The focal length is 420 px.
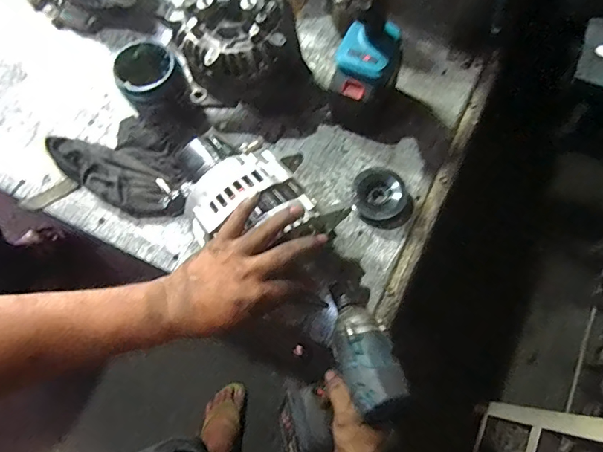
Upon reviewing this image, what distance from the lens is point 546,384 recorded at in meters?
1.305

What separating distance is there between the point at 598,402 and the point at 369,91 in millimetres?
1130

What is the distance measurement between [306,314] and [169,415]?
1.104 m

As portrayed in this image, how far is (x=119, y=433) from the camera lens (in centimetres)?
141.2

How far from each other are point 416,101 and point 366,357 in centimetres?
43.2

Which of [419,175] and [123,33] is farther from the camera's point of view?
[123,33]

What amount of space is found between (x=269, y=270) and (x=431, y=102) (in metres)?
0.422

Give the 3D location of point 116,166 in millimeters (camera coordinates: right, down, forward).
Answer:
(-262, -85, 644)

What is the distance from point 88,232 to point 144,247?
0.286ft

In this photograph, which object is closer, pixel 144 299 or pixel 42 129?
pixel 144 299

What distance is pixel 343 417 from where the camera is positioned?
0.458m

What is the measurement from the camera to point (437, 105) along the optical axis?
0.672 meters

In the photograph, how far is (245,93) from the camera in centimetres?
60.8

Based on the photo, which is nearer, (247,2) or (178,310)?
(178,310)

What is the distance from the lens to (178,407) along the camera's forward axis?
1.462 meters

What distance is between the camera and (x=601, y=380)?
1109 millimetres

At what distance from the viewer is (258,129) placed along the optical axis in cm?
68.8

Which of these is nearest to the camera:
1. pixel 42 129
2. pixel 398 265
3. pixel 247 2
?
pixel 247 2

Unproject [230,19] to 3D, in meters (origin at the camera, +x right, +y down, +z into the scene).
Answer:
(-0.088, -0.264, 0.557)

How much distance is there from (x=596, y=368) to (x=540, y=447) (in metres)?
0.463

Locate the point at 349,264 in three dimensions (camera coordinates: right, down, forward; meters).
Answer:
(0.068, 0.054, 0.592)

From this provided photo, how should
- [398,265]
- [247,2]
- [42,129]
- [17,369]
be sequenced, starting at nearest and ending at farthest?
[17,369] < [247,2] < [398,265] < [42,129]

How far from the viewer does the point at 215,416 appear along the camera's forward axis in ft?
4.379
